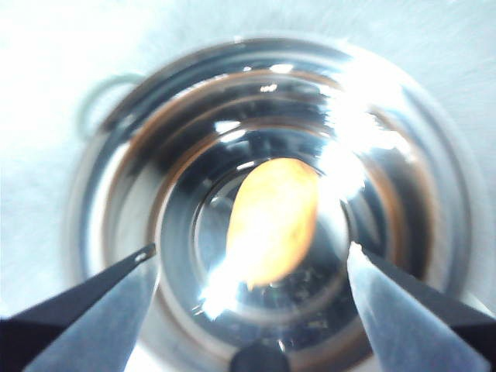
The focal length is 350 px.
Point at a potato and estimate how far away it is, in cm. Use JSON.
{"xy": [273, 221], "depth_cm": 22.3}
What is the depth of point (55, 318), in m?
0.078
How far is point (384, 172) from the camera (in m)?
0.237
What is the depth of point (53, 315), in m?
0.079
